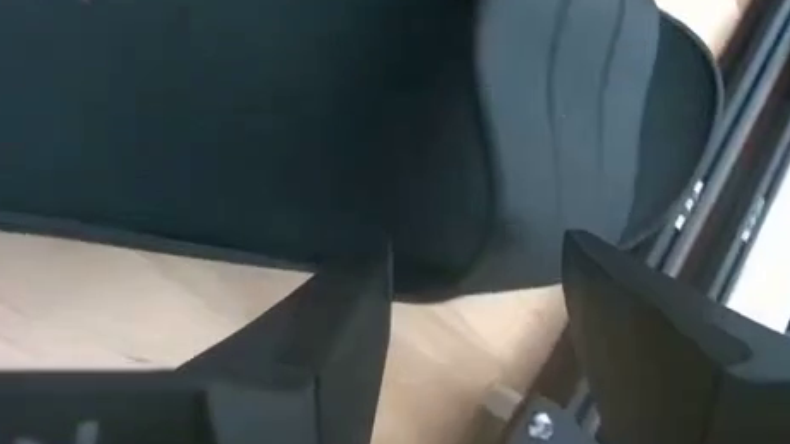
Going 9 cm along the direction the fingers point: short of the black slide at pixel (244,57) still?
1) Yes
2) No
2) No
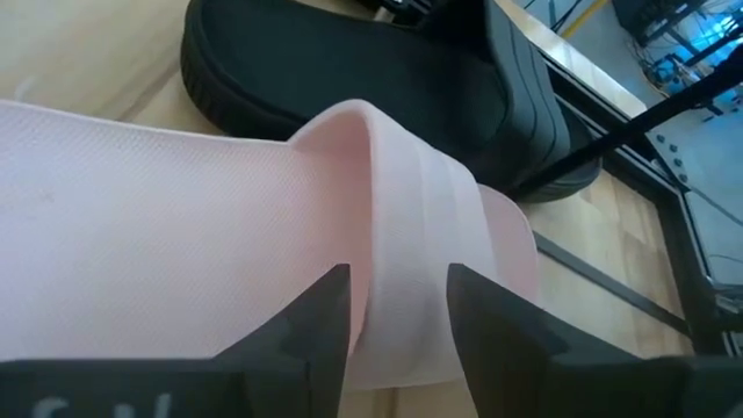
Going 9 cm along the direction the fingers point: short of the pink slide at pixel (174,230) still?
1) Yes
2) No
2) No
